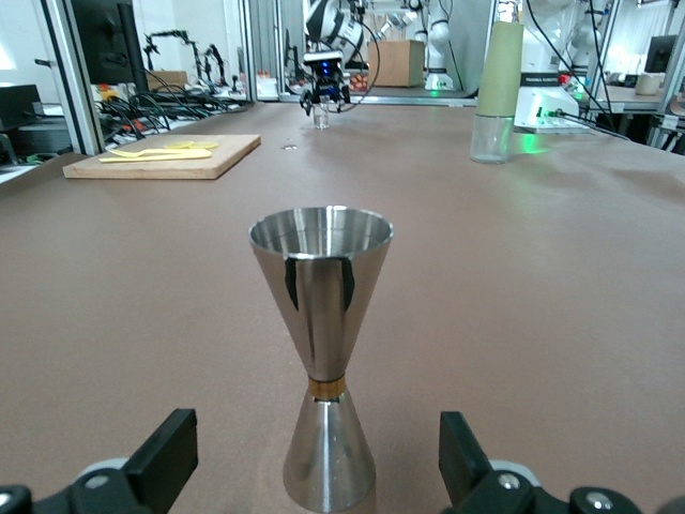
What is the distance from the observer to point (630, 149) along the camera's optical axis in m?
0.915

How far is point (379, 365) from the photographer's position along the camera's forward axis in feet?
0.819

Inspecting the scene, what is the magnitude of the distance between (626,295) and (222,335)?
31.2 centimetres

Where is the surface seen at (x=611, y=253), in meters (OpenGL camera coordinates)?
(0.260, 0.008, -0.403)

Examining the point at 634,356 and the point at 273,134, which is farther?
the point at 273,134

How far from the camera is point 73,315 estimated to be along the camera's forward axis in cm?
29.6

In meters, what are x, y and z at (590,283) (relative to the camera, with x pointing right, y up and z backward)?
(0.206, -0.018, -0.347)

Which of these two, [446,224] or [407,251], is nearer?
[407,251]

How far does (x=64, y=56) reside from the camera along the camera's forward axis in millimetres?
677

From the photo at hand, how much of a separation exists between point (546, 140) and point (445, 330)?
913 millimetres

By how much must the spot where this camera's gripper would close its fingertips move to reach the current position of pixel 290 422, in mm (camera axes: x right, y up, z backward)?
(-18, -19, -45)

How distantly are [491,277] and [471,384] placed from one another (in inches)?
5.58

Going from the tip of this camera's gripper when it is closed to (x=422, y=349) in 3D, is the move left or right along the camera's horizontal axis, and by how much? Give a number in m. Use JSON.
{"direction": "right", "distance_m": 0.059}

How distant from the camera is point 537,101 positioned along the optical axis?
3.588ft

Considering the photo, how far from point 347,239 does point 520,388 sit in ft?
0.484

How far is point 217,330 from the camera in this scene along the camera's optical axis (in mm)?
281

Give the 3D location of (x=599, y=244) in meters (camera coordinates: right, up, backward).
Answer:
(0.260, 0.017, -0.422)

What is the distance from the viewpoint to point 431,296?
32.6 centimetres

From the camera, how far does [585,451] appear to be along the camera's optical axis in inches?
7.62

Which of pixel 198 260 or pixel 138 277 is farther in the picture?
pixel 198 260

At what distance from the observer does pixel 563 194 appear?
0.589 meters

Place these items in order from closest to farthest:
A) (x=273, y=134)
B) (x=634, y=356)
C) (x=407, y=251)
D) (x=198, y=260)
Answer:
(x=634, y=356) < (x=198, y=260) < (x=407, y=251) < (x=273, y=134)

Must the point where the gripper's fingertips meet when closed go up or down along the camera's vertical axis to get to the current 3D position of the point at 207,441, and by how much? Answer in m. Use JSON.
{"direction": "down", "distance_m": 0.024}

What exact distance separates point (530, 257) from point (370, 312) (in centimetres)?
18.6

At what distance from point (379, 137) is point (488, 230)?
0.642 meters

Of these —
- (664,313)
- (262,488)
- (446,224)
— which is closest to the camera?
(262,488)

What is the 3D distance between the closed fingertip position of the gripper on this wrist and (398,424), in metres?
0.061
